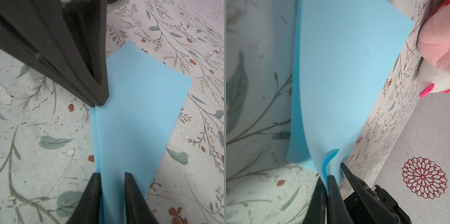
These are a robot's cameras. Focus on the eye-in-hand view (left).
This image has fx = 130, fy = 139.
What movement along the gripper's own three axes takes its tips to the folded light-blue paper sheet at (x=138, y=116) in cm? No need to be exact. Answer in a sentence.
My fingers reach the folded light-blue paper sheet at (x=138, y=116) once I move 3cm right, 2cm up and 6cm forward.

